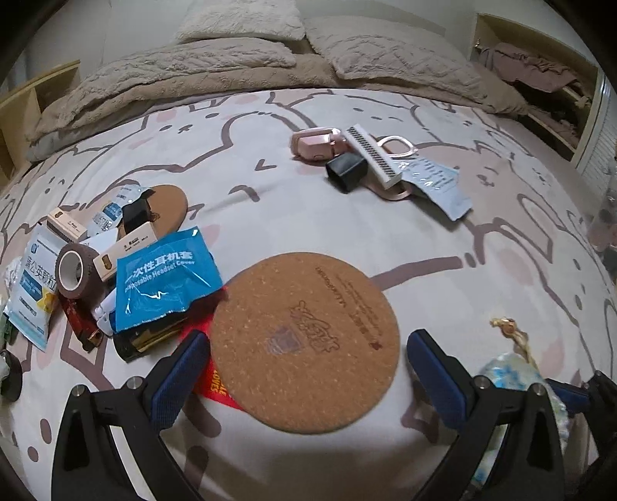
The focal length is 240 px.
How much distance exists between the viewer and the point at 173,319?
115mm

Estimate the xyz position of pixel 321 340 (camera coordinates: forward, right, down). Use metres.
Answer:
(0.109, 0.007, 0.036)

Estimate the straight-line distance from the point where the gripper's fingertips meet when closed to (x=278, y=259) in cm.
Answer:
4.1

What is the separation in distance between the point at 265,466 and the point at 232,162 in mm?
254

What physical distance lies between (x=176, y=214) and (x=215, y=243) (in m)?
0.055

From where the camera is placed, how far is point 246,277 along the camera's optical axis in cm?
12.5

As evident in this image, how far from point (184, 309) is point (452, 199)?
220 millimetres

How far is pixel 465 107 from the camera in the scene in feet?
1.589

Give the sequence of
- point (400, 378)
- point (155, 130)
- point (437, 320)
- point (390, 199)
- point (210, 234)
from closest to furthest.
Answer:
point (400, 378) < point (437, 320) < point (210, 234) < point (390, 199) < point (155, 130)

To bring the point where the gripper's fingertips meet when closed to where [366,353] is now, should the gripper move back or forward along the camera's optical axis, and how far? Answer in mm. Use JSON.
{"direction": "back", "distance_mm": 23}

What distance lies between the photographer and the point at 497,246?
0.560ft

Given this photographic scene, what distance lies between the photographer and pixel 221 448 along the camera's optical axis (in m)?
0.084

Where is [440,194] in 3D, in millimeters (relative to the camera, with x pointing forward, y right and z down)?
(178, 118, -62)

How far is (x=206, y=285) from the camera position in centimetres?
11.1

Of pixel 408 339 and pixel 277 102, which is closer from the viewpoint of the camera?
pixel 408 339

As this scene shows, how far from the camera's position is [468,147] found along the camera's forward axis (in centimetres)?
31.2

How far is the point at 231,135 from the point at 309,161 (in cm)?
12.4

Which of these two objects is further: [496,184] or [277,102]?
[277,102]

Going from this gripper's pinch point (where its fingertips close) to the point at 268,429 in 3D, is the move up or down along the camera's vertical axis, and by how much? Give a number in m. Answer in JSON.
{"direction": "down", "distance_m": 0.043}

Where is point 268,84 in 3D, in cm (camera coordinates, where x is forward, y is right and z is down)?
(44.2, -9.1, -43.1)

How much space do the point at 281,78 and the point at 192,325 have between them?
580 millimetres

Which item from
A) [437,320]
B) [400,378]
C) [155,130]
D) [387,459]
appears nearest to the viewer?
[387,459]

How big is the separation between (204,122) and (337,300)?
1.157ft

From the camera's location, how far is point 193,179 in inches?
8.26

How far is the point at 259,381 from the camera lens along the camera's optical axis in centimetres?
9.4

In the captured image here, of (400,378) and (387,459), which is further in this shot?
(400,378)

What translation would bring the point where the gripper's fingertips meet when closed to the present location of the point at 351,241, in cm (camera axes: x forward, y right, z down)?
(3.2, 3.2, -5.1)
